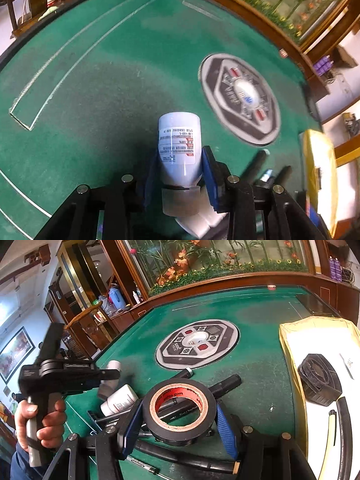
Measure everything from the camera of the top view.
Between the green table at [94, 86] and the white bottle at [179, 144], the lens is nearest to the white bottle.
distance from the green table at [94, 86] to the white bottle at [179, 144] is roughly 4.8 inches
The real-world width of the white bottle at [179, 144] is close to 1.1 inches.
